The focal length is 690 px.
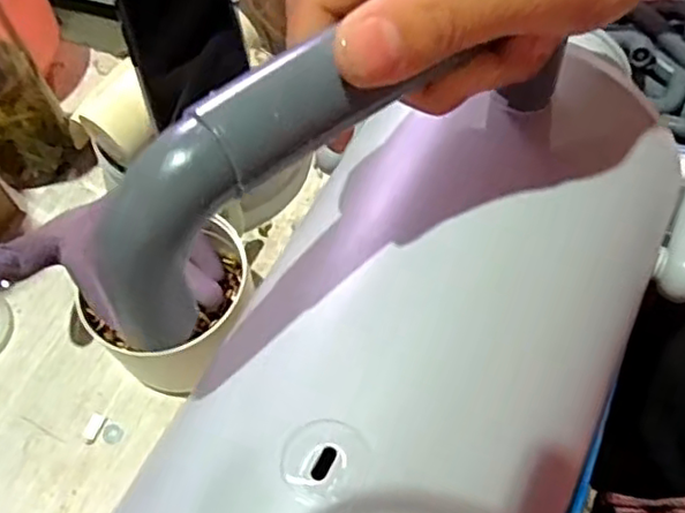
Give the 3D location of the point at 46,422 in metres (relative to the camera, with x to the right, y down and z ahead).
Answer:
(-0.202, 0.114, 0.470)

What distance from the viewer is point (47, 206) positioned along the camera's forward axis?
1.862ft

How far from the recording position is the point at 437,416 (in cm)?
22.8

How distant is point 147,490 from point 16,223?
0.403 meters

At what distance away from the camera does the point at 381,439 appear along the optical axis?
214mm

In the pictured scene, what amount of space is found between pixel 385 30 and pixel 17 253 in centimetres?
33.5

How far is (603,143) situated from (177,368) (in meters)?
0.312

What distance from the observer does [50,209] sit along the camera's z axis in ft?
1.860

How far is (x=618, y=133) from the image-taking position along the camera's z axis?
287 millimetres

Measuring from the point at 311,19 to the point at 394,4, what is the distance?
34 mm

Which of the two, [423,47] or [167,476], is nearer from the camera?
[423,47]

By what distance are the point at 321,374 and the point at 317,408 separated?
0.040 feet

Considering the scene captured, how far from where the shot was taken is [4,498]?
1.451 feet

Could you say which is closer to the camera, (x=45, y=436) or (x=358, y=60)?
(x=358, y=60)

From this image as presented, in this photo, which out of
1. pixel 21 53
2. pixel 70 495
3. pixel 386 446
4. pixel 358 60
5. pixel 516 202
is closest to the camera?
pixel 358 60

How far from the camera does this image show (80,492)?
442 millimetres

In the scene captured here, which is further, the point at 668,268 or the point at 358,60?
the point at 668,268

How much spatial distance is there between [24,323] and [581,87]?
41.6 centimetres

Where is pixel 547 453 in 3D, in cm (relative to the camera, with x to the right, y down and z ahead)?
(7.1, 6.8, 23.7)

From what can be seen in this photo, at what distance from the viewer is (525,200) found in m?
0.259

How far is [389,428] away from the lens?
0.712 feet

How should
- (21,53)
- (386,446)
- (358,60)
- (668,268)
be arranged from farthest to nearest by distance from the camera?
(21,53)
(668,268)
(386,446)
(358,60)

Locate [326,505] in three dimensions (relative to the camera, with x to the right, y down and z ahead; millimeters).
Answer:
(-5, 73, 199)
